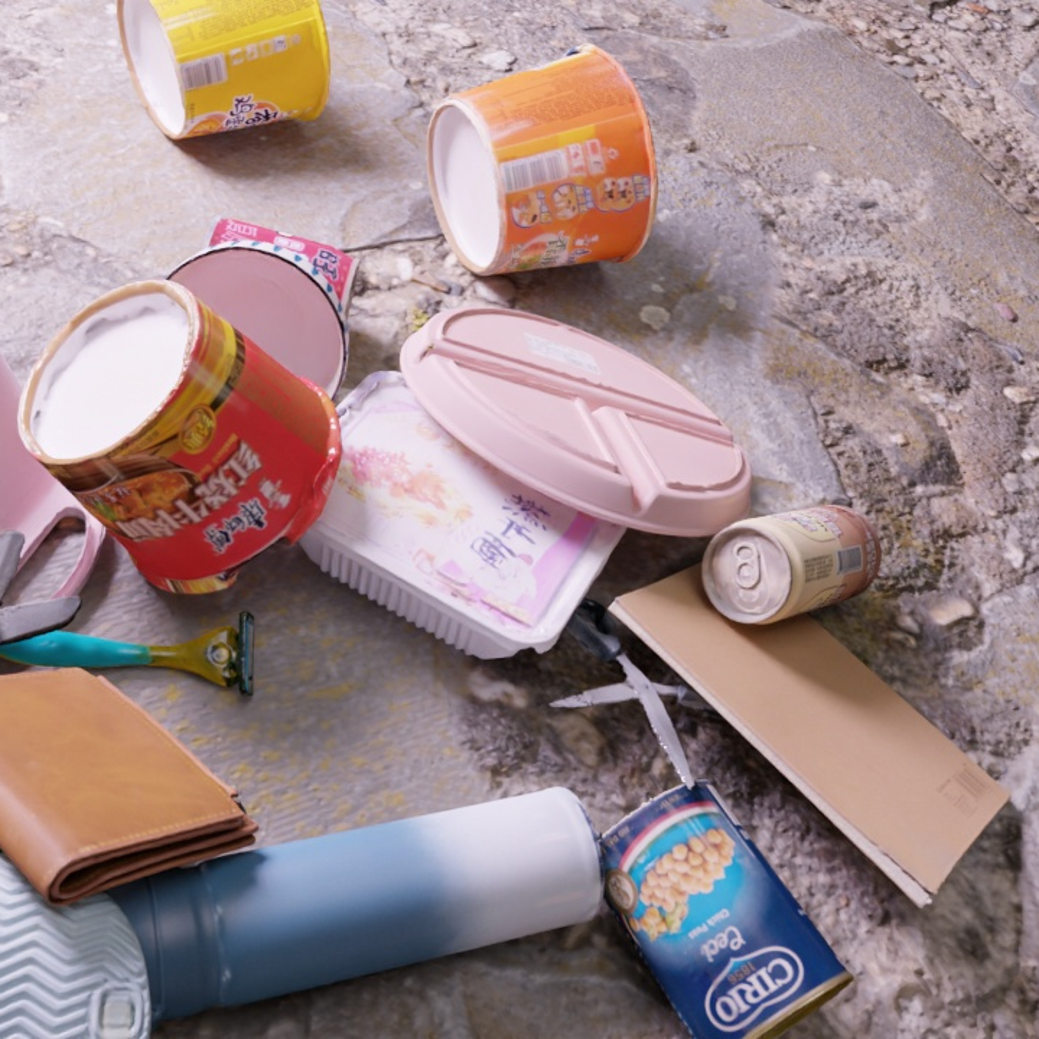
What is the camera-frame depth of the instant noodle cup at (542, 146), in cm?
91.5
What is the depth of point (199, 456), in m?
0.615
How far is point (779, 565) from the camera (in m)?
0.730
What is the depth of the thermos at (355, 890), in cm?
58.5
